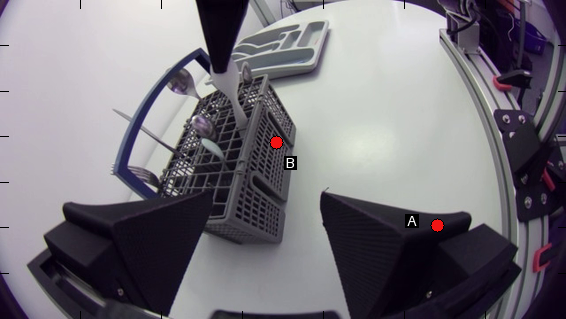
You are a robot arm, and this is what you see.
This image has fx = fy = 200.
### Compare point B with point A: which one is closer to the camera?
point A

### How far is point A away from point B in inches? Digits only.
9.7

